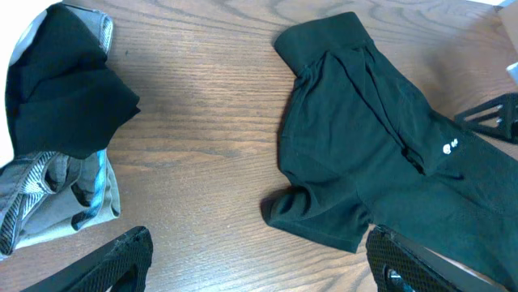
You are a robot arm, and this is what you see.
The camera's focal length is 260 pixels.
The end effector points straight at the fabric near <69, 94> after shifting 0.156 m to the left and 0.017 m up.
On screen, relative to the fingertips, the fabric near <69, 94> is higher.
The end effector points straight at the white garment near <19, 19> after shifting 0.178 m to the left and 0.071 m up.
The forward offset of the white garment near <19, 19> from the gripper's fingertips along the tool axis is 0.143 m.
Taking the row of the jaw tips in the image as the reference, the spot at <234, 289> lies below it.
